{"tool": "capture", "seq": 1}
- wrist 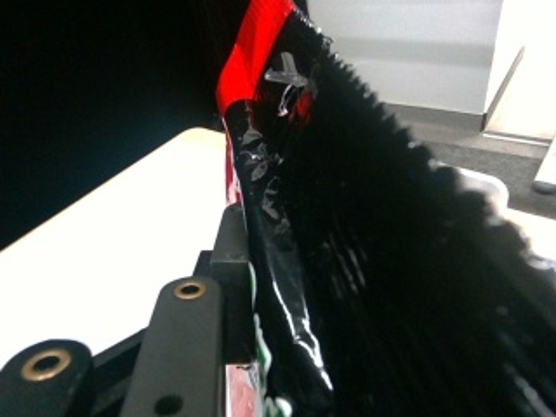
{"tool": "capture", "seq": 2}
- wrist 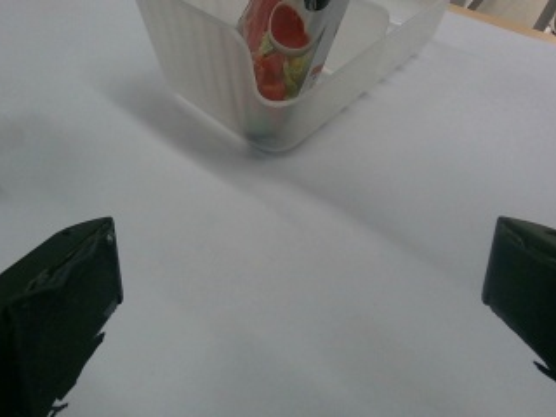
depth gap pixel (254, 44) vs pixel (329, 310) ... 0.05 m.
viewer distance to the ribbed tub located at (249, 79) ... 0.21 m.
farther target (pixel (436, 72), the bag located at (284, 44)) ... Pixel (436, 72).
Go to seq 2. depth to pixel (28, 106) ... 0.29 m.
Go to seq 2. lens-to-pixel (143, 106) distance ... 0.29 m.
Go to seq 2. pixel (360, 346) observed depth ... 0.19 m.
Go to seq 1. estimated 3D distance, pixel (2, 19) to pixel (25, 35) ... 0.04 m.
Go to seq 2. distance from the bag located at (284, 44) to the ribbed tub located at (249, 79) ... 0.03 m.
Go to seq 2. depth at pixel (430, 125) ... 0.28 m.
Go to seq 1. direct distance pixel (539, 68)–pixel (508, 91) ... 0.28 m.
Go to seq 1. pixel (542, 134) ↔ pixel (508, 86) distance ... 0.44 m.
